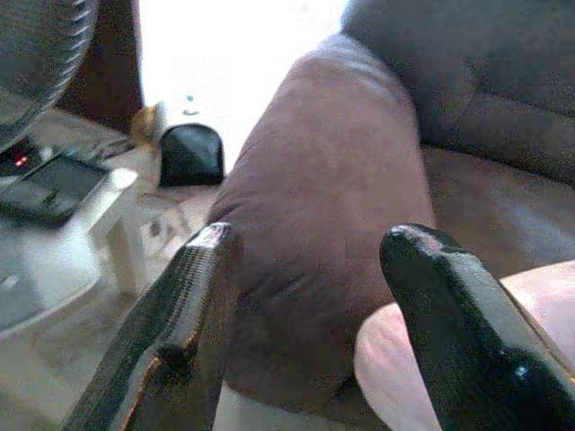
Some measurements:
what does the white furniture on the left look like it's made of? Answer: it looks like it's made of plastic.
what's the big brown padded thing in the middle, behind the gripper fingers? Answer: the arm of a couch
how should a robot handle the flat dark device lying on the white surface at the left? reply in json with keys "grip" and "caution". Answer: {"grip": "hold it gently by its edges", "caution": "don't press on the flat face or drop it"}
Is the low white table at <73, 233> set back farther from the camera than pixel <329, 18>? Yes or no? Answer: no
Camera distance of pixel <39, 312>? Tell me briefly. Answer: 15.5 in, roughly.
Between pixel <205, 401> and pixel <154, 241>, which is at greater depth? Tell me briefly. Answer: It would be pixel <154, 241>.
